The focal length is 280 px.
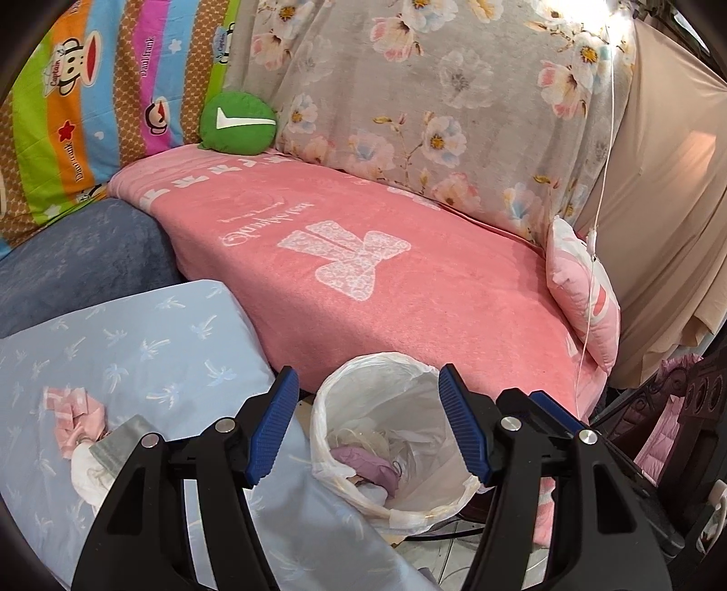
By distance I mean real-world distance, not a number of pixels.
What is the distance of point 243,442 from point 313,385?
1.508 feet

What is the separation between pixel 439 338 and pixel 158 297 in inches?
19.27

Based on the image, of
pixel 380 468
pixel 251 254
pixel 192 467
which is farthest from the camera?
pixel 251 254

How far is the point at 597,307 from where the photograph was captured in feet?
1.734

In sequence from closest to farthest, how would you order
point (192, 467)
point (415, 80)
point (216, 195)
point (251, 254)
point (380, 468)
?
point (192, 467) < point (380, 468) < point (251, 254) < point (216, 195) < point (415, 80)

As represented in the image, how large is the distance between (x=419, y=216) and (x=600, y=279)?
22.04 inches

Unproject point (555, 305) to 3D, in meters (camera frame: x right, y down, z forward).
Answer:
(0.491, 0.022, 0.622)

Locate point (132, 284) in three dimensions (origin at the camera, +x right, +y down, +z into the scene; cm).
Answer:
(-62.6, -3.3, 54.1)

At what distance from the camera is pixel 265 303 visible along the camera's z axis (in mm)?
482

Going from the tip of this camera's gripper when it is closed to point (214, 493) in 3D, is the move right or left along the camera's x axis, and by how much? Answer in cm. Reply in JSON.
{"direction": "left", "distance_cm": 4.1}

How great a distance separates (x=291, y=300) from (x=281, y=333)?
0.084 m

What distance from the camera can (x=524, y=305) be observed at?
0.577 m

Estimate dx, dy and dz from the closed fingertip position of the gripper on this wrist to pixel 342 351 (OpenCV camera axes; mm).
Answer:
(-45, 55, 325)

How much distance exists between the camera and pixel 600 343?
0.550 m

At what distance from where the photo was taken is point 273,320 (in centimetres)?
49.5

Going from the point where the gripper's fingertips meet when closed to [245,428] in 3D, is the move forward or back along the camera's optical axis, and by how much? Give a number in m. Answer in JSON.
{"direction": "back", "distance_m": 0.051}

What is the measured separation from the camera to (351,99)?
815 mm

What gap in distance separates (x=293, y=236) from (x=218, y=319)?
0.783 feet

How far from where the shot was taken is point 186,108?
2.409 feet

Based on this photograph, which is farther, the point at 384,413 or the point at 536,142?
the point at 536,142

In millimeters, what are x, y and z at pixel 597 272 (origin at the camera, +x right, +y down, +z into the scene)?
(615, -67, 567)

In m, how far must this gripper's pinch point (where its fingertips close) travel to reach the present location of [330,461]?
0.206

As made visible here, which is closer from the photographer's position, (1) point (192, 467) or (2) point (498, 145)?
(1) point (192, 467)

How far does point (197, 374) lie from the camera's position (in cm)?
31.6

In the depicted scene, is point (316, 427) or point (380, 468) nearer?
point (316, 427)

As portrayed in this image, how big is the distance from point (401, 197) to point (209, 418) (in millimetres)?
844

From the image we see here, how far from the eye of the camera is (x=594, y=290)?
0.528 meters
